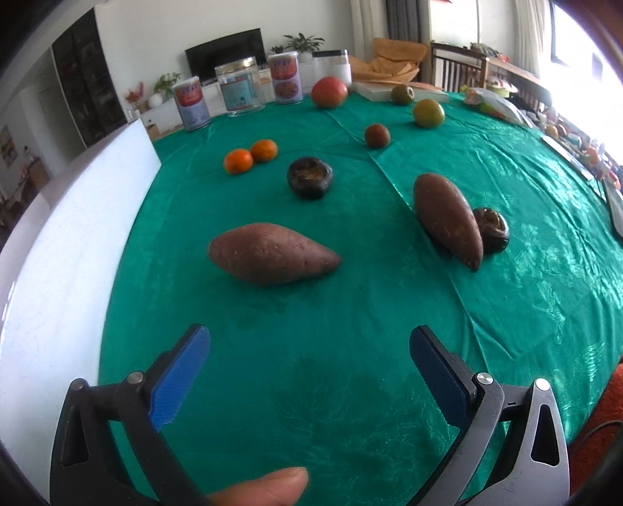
For this image, determine the depth of point (x=350, y=281). about 6.2 inches
distance camera point (x=146, y=113) about 76.5 inches
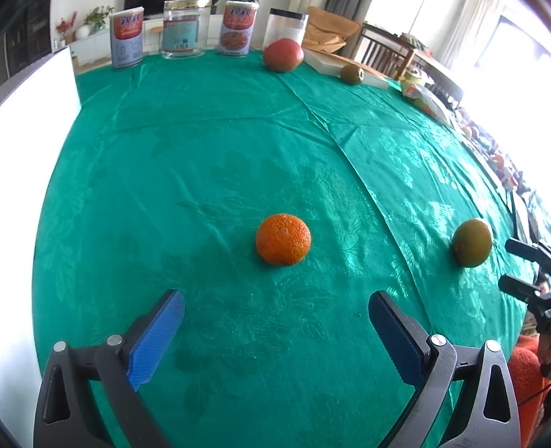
For this image, determine the depth of point (x=306, y=309). about 5.0 inches
distance camera point (x=243, y=345) about 4.3 inches
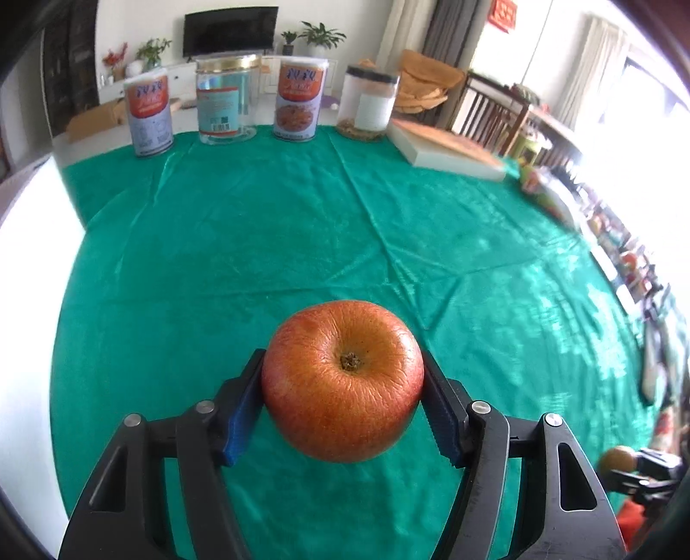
For this image, determine the depth of point (x=432, y=159). about 13.9 inches
distance camera point (x=424, y=158) about 13.8 inches
